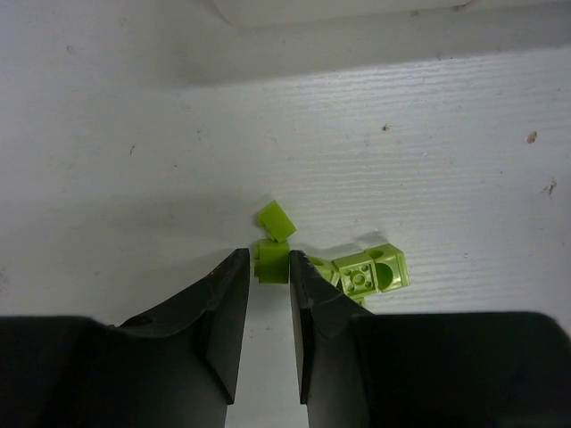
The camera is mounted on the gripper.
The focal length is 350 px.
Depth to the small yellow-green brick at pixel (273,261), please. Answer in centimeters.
It's roughly 15.0 cm from the lens.

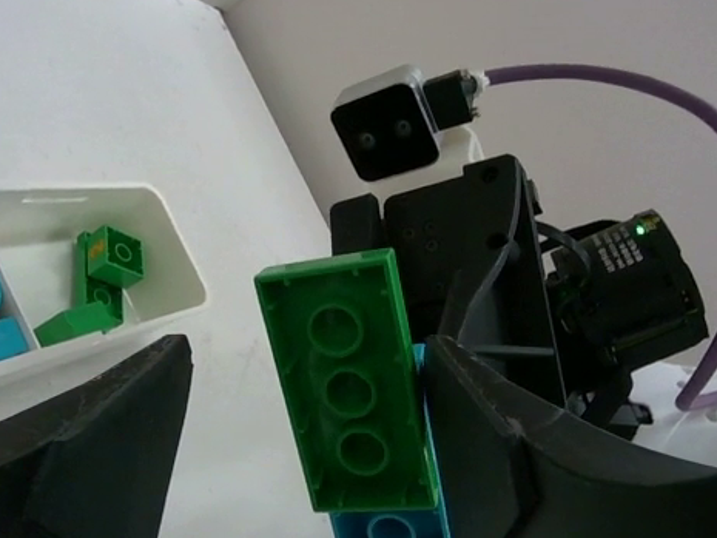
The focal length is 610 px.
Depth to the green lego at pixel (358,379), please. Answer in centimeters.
It's roughly 14.2 cm from the lens.

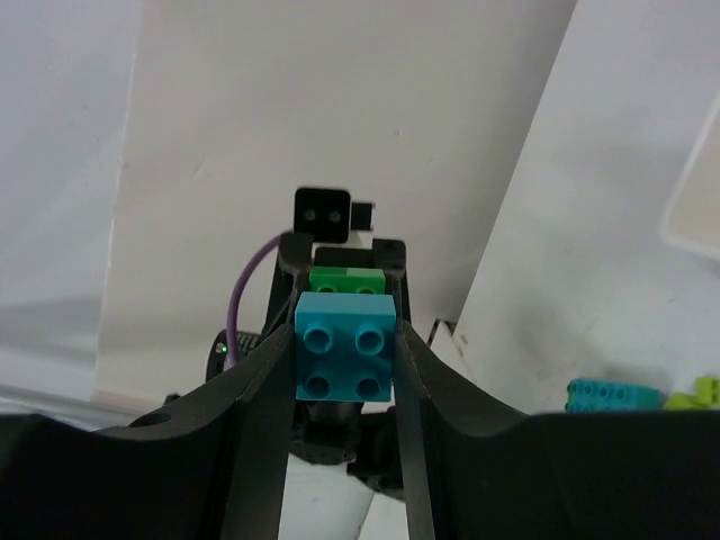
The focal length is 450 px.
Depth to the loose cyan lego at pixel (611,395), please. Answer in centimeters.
It's roughly 30.2 cm from the lens.

